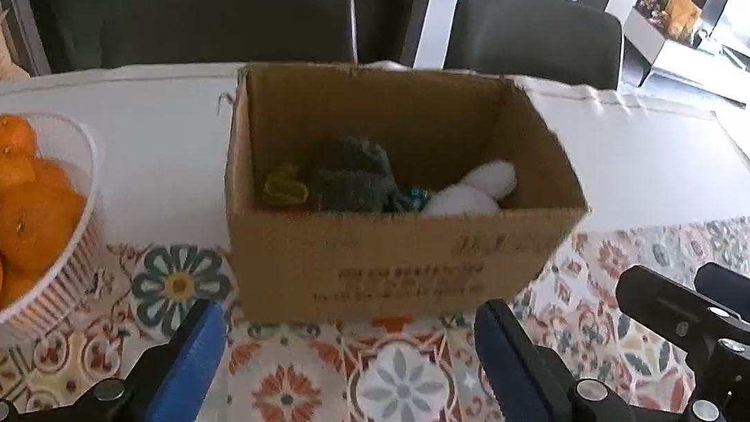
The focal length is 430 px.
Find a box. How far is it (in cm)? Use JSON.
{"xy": [318, 267], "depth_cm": 26.4}
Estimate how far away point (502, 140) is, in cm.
36.8
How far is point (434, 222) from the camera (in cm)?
23.8
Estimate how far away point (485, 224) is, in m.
0.244
